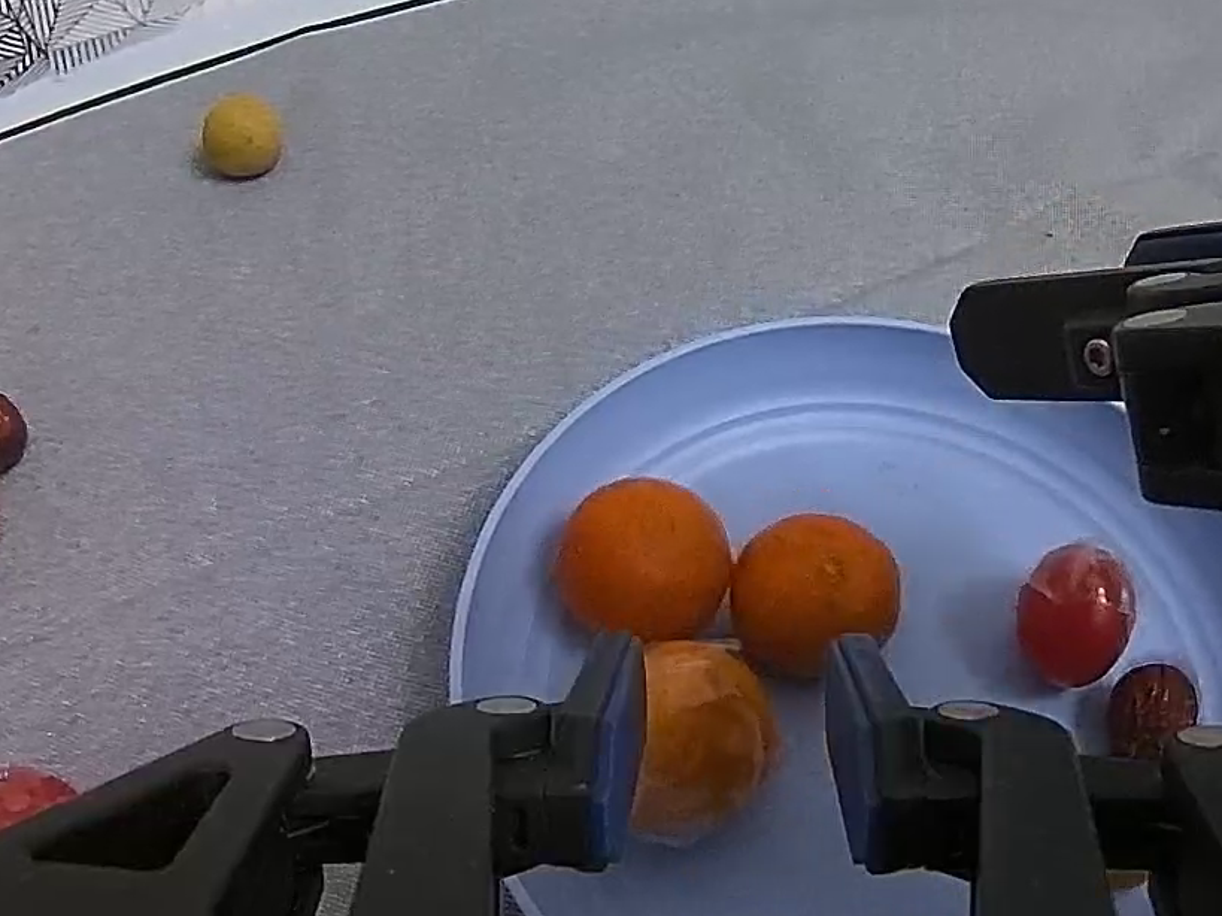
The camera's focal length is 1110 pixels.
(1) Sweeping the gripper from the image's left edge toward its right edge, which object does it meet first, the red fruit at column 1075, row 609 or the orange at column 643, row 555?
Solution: The orange.
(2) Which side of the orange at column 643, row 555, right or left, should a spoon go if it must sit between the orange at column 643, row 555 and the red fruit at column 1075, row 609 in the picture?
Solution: Right.
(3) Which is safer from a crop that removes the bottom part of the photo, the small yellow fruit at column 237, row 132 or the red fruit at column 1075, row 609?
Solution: The small yellow fruit.
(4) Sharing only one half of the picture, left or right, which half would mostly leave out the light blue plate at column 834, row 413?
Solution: Left.
